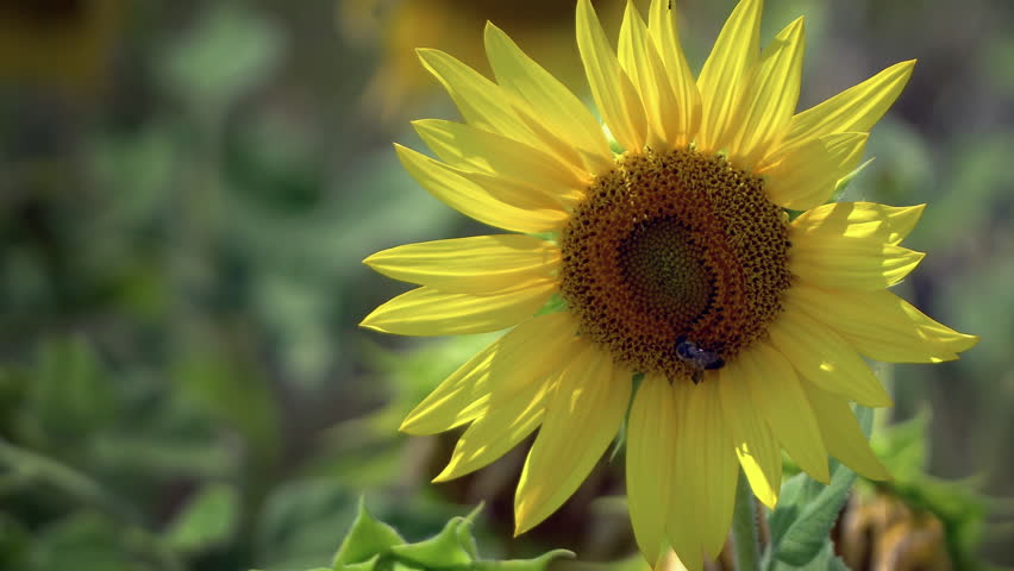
Operator: How big is the yellow petal near (470, 263) along its longest side, in m? Return JSON.
Robot: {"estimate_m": 0.05}
Operator: How wide is the brown seed disc near (675, 259) from the gripper's point of view, in m? Return JSON.
Robot: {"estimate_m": 0.06}
